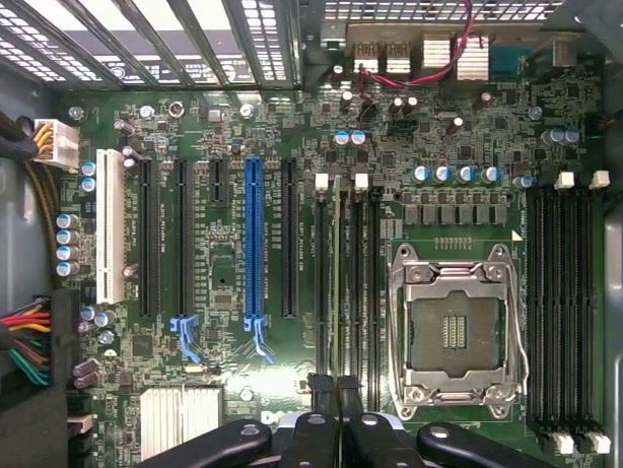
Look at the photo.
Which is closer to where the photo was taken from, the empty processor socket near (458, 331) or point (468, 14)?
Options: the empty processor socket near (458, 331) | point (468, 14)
point (468, 14)
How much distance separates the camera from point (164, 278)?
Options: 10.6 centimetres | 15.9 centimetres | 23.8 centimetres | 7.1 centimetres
23.8 centimetres
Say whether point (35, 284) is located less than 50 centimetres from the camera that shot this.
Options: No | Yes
Yes
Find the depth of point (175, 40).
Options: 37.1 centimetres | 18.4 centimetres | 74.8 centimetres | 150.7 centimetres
18.4 centimetres
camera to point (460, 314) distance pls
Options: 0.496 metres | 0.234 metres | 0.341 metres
0.234 metres
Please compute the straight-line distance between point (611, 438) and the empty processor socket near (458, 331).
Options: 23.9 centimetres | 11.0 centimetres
11.0 centimetres
